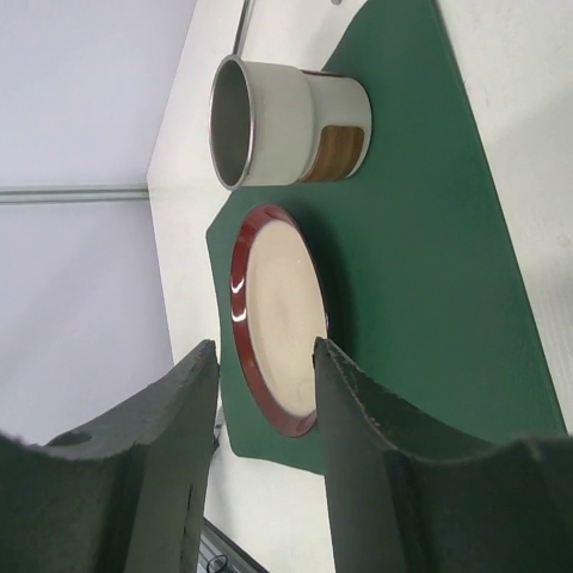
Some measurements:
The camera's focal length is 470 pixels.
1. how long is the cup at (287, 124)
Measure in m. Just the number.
0.105
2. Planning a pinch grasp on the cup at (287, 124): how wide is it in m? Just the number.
0.066
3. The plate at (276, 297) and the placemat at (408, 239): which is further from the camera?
plate
